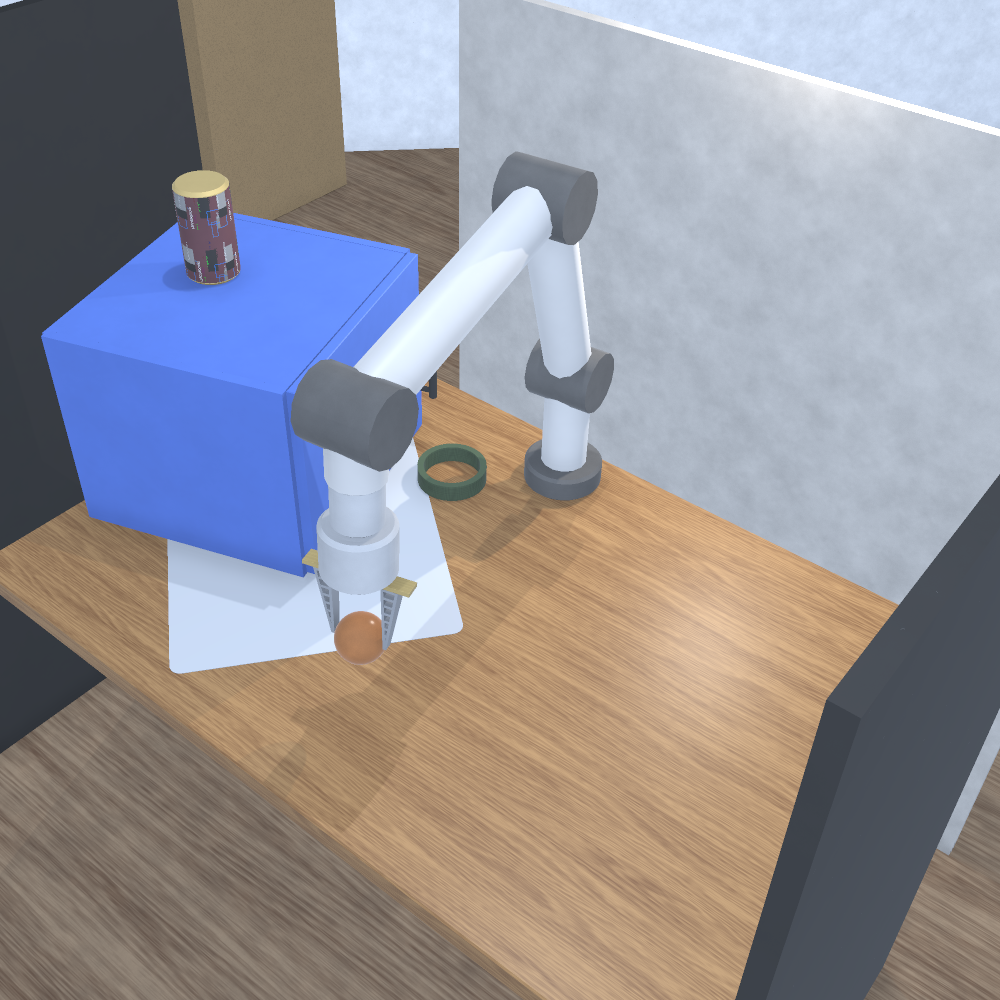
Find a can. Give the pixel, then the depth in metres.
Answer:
[206,227], 1.410 metres

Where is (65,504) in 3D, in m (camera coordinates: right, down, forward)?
(-0.725, 0.008, 2.004)

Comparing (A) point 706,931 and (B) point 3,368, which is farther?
(B) point 3,368

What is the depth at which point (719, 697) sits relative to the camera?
4.405 feet

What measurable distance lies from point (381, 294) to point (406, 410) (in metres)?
0.411

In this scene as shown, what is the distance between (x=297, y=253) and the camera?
1.528m

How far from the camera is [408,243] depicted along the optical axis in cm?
356.8

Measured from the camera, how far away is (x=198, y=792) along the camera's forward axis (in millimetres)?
2078

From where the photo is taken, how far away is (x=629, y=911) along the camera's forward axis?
44.89 inches

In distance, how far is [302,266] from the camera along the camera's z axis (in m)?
1.503

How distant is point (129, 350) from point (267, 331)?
0.155 metres

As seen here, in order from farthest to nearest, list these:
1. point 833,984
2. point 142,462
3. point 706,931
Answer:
1. point 142,462
2. point 833,984
3. point 706,931

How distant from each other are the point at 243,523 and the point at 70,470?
669 mm

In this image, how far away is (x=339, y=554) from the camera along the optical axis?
1.149 metres

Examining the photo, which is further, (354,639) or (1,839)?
(1,839)

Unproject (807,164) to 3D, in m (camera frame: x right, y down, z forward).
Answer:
(0.394, -0.430, 1.537)

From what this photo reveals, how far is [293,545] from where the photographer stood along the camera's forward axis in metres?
1.442

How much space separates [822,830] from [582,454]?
92.5cm
